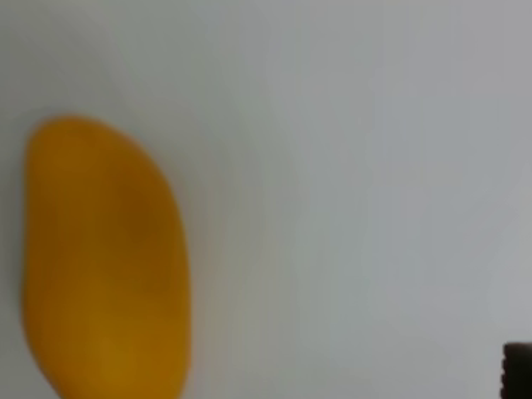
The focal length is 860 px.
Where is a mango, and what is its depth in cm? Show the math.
Location: (105, 270)
Edges: (24, 273), (188, 273)
Span in pixels = 188 − 24 = 164 px
Physical span ≈ 6.4 cm
Distance = focal length × physical span ÷ span in pixels = 860 × 6.4 ÷ 164 = 33.6 cm
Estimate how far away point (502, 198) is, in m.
0.325
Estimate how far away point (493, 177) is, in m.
0.326
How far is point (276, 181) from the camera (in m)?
0.345
